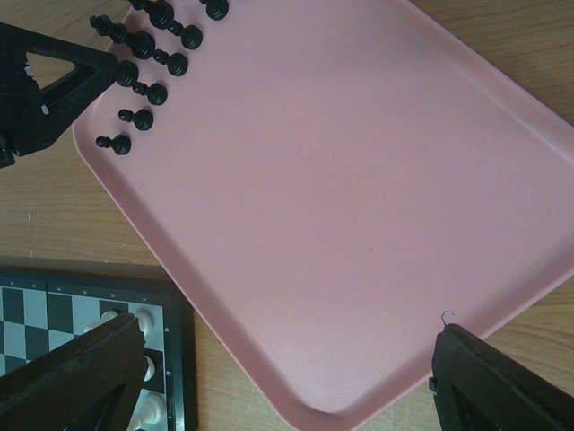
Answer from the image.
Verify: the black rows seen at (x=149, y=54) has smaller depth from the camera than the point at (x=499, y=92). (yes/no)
no

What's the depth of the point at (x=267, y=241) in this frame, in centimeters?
22.9 centimeters

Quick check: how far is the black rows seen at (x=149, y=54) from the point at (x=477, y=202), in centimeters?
24.0 centimeters

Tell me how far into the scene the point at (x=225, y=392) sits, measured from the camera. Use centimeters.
25.1 centimeters

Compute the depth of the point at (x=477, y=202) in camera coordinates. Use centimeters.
18.0 centimeters

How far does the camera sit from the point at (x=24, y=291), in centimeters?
31.0 centimeters

